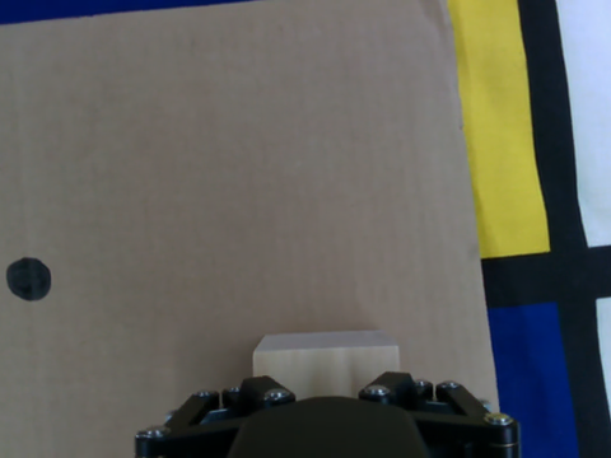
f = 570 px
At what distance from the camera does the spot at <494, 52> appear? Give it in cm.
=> About 31.1 cm.
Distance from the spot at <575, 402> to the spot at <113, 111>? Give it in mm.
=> ~286 mm
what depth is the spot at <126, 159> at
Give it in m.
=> The camera is 0.301 m from the spot at <126, 159>.
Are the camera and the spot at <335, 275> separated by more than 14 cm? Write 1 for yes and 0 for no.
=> 1
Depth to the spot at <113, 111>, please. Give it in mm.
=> Somewhere near 303 mm.
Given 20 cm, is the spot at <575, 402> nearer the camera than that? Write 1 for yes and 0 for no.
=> 0
